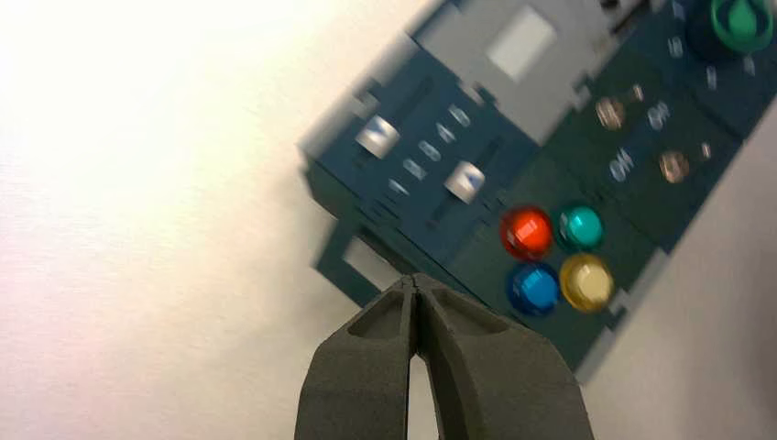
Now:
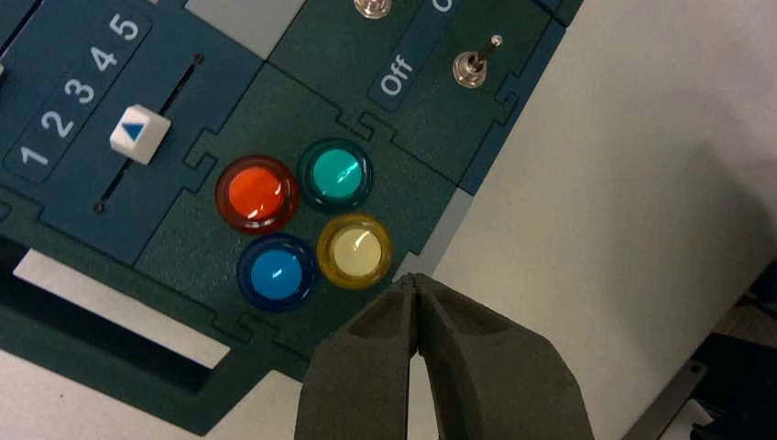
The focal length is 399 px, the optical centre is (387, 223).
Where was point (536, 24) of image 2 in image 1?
[722, 139]
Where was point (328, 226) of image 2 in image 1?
[569, 260]
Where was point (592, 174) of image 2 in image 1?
[733, 258]
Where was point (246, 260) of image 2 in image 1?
[514, 275]
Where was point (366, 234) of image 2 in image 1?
[598, 270]
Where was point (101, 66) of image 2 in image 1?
[444, 137]
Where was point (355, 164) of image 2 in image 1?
[591, 220]
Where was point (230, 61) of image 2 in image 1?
[518, 143]
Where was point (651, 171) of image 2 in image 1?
out of view
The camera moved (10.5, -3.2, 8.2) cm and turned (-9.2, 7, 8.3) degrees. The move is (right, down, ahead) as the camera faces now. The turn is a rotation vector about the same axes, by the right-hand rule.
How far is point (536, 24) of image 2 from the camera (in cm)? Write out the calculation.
Match in image 1: (722, 139)
Lens distortion: small
Without the rotation = (722, 139) rotated by (9.2, -7, -8.3) degrees = (643, 37)
Parallax in x = 643 - 536 = 107 px
Pixels from centre = 643 - 387 = 256 px
Depth = (focal length · move right - pixels from centre · move ahead) / parallax = (399 · 10.5 - 256 · 8.2) / 107 = (4189.5 - 2099.2) / 107 = 2090.3 / 107 = 19.5 cm
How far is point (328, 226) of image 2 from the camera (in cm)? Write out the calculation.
Match in image 1: (569, 260)
Lens distortion: small
Without the rotation = (569, 260) rotated by (9.2, -7, -8.3) degrees = (512, 174)
Parallax in x = 512 - 328 = 184 px
Pixels from centre = 512 - 387 = 125 px
Depth = (focal length · move right - pixels from centre · move ahead) / parallax = (399 · 10.5 - 125 · 8.2) / 184 = (4189.5 - 1025) / 184 = 3164.5 / 184 = 17.2 cm
